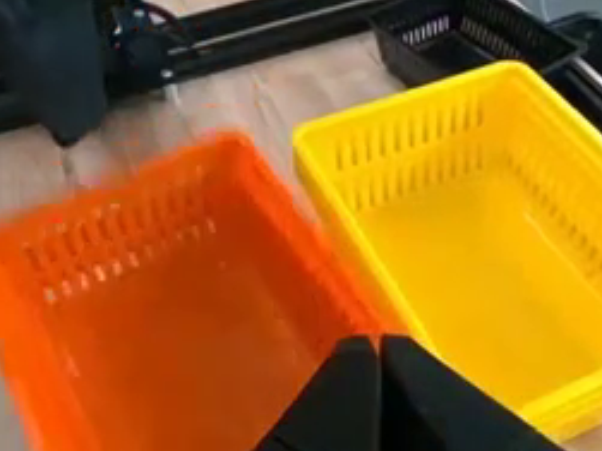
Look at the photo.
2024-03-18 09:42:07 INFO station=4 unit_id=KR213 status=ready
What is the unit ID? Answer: KR213
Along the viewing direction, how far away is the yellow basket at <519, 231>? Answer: 0.361 m.
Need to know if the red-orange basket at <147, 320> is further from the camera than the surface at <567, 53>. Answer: No.
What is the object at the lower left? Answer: An orange plastic basket
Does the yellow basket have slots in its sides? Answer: Yes, the yellow basket has slots in its sides.
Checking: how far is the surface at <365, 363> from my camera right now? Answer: 0.093 m.
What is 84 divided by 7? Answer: 12
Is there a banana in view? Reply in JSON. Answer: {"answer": "no"}
